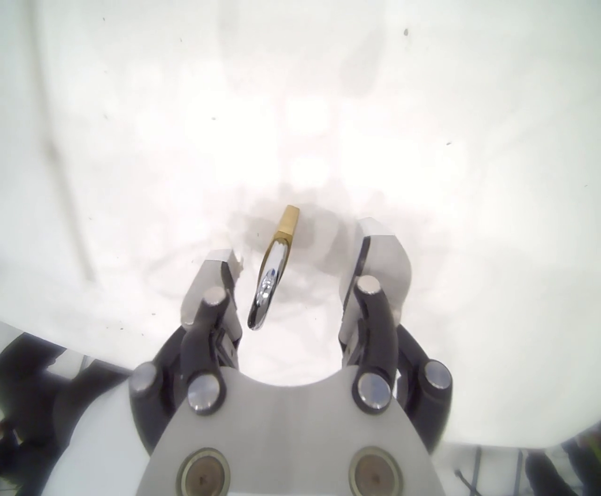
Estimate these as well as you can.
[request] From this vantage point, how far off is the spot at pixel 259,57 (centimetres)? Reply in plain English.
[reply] From where the picture was taken, the spot at pixel 259,57 is about 9.7 centimetres away.
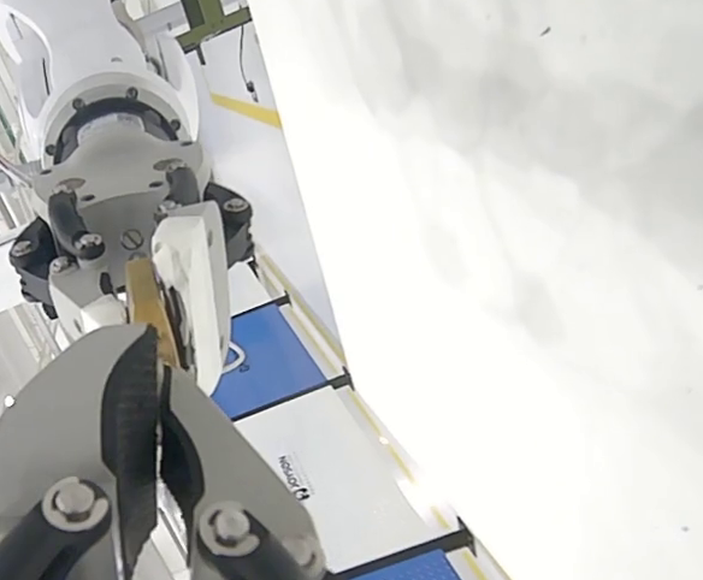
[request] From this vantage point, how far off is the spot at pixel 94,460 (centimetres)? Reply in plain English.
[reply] From where the picture was taken, the spot at pixel 94,460 is about 8.6 centimetres away.
